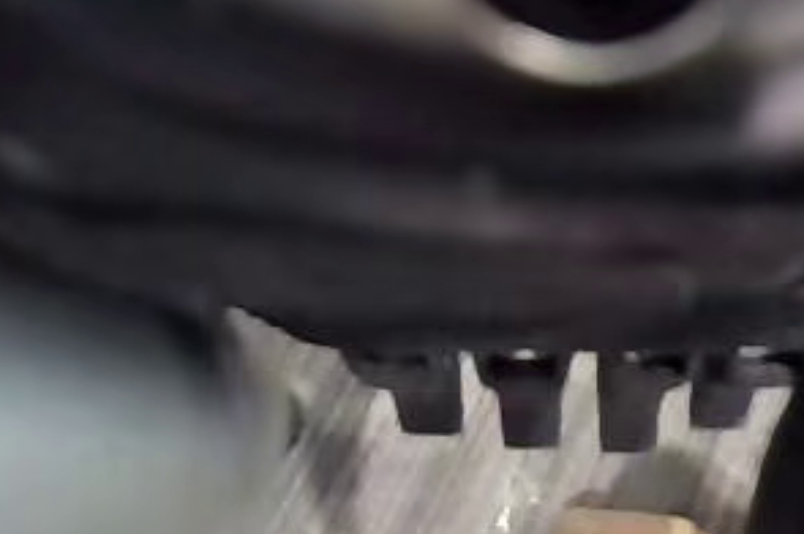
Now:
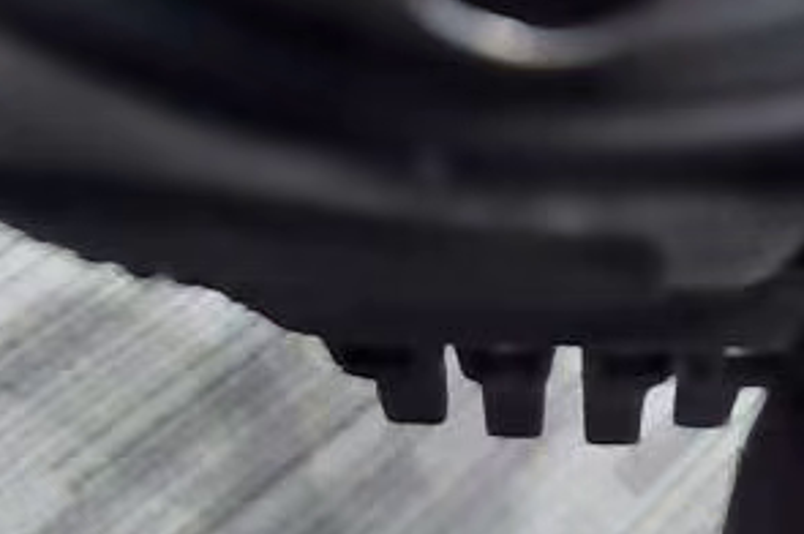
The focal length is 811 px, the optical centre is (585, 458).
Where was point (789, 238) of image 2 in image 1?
on the gripper
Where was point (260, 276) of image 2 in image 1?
on the gripper
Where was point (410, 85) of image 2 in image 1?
moved
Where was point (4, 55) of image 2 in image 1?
moved
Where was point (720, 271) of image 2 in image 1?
on the gripper
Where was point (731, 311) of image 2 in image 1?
on the gripper
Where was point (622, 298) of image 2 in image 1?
on the gripper
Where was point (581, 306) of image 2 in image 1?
on the gripper
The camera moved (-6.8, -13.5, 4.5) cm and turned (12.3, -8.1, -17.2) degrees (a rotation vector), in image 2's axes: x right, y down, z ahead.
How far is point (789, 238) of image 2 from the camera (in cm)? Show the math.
Match in image 1: it moves with the camera, so can't triangulate
Depth by eye ≈ 6.0 cm
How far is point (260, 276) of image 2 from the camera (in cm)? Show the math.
Match in image 1: it moves with the camera, so can't triangulate
Depth by eye ≈ 6.9 cm
